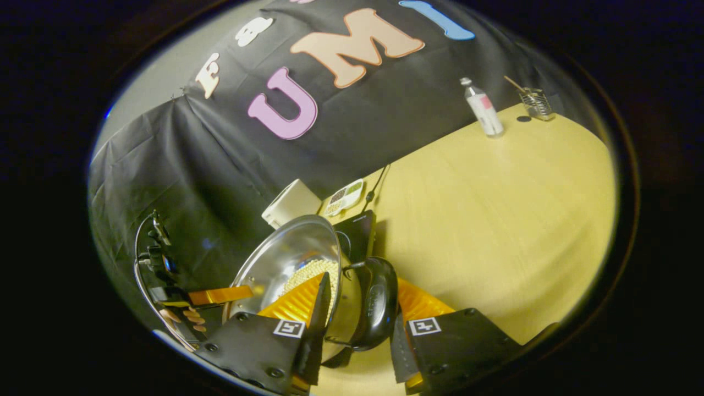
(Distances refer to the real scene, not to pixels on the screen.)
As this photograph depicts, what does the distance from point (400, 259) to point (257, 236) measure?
775mm

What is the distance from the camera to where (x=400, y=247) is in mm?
310

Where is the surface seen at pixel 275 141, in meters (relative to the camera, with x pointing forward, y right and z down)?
(0.647, -0.325, -0.290)

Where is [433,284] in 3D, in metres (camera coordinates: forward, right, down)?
(0.205, 0.113, 0.130)

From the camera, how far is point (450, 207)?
0.969ft

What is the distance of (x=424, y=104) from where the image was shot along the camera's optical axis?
1.505ft

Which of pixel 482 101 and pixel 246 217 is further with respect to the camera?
pixel 246 217

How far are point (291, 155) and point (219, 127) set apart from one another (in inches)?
18.76

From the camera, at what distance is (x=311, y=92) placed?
49.0cm

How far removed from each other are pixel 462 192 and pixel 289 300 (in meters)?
0.342

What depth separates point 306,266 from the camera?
0.256 metres

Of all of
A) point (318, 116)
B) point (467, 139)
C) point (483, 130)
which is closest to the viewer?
point (483, 130)

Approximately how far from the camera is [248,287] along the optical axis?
23.0cm

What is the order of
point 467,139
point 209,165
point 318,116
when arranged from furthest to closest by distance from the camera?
point 209,165, point 318,116, point 467,139

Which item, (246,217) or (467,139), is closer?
(467,139)

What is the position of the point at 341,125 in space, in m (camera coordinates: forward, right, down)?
(0.565, -0.041, -0.309)

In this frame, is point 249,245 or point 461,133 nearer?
point 461,133

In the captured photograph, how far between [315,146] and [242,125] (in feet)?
1.263

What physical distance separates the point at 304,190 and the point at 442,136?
1.901 feet

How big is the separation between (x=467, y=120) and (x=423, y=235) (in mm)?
502

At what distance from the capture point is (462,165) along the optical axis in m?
0.353

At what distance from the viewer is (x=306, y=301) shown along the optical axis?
0.094m

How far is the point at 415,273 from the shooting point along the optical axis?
24.1cm
